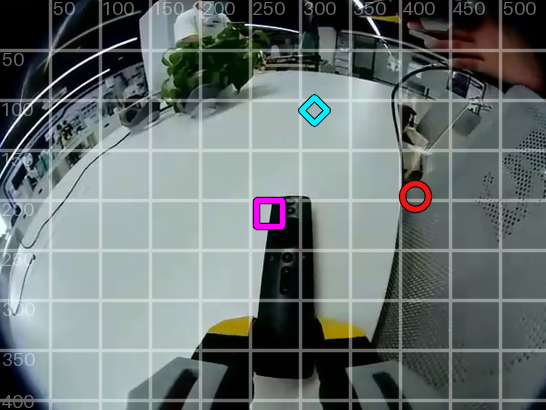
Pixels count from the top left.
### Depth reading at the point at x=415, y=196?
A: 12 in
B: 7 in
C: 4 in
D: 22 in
B

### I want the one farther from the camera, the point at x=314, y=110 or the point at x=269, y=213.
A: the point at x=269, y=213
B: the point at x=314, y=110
B

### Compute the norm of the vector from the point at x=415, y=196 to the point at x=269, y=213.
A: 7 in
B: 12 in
A

